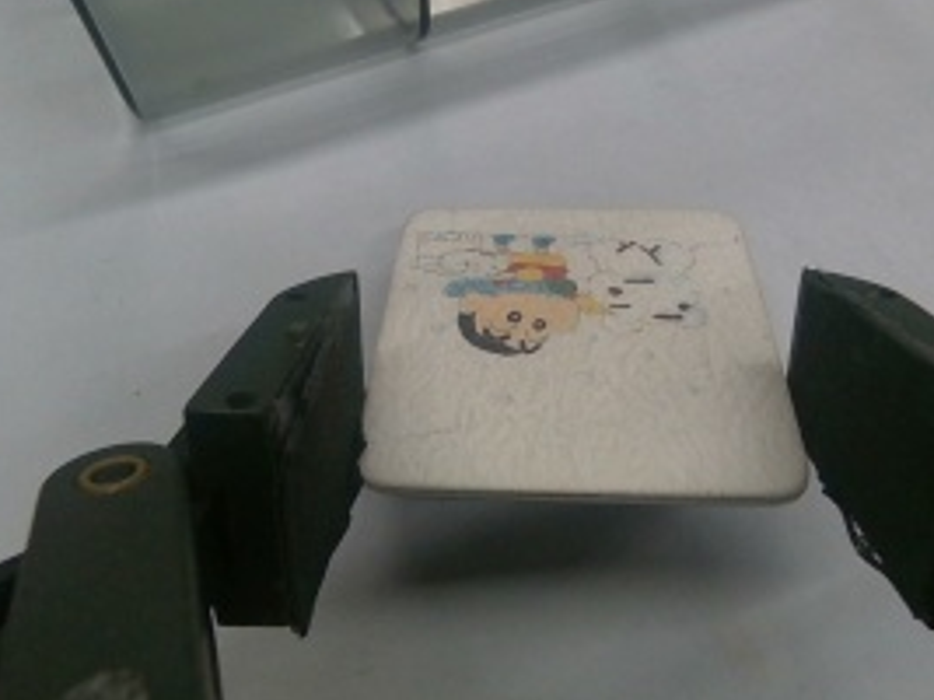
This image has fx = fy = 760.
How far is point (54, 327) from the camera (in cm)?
13.0
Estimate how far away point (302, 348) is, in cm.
7.6
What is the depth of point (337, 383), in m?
0.083
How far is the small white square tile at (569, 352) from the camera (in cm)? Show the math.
Physical span ≈ 5.1 cm
Edge pixels: (375, 348), (777, 357)
Span in pixels = √((777 - 375)² + (357 - 348)²) = 402 px
Depth = focal length × physical span / span in pixels = 760 × 5.1 / 402 = 9.6 cm
